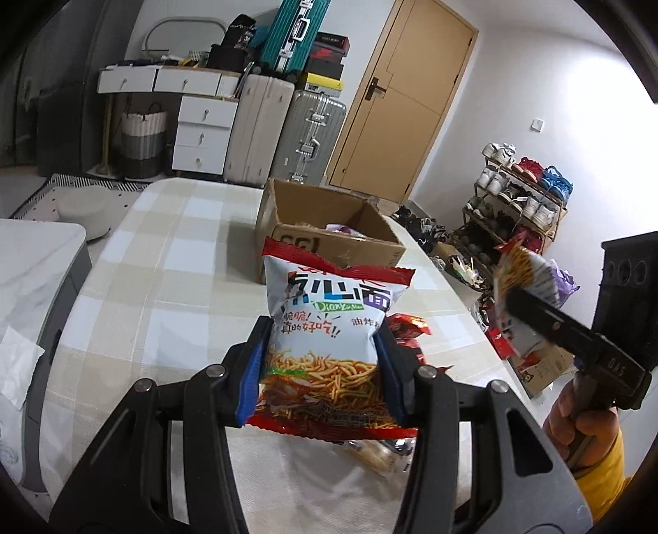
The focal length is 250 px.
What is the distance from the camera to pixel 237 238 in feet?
1.494

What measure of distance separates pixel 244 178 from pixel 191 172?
422 millimetres

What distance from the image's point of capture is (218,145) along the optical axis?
151.4 centimetres

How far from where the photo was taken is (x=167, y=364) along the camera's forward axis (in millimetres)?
229

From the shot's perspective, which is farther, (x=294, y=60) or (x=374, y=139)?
(x=374, y=139)

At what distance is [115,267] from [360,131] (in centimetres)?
245.3

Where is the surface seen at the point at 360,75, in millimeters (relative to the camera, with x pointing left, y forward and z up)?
(-363, 1888, 1709)

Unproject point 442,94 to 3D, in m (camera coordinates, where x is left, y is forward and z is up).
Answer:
(-1.361, 2.172, 1.857)

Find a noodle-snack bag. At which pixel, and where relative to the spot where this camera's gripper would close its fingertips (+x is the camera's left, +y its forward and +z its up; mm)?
[333,325], offset (-5, -24, 7)

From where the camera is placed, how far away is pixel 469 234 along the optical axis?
1930 mm

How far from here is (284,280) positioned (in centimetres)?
12.9

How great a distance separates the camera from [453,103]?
2.264 meters

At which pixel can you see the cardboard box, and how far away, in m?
[329, 242], 0.351 m

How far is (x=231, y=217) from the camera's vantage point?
19.76 inches

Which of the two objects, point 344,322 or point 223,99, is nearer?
point 344,322

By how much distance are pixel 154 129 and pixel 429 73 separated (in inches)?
103.81

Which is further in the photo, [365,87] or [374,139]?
[374,139]

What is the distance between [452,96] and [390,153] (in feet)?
3.632

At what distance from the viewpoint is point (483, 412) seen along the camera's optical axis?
0.062 m
